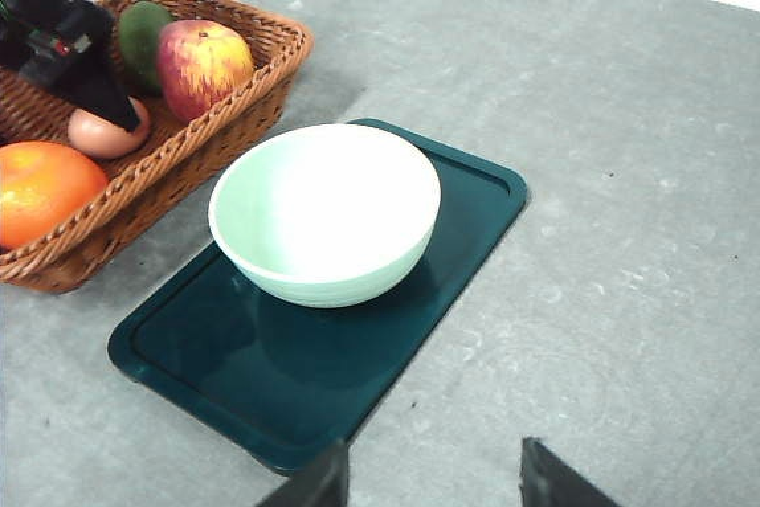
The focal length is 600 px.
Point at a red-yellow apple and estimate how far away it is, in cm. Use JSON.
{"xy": [204, 60], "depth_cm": 41.8}
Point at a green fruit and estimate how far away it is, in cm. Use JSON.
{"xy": [143, 20], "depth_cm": 46.8}
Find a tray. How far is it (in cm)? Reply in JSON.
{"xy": [286, 377], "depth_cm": 34.7}
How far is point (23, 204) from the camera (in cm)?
34.7
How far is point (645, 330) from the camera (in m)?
0.37
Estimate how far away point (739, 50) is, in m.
0.54
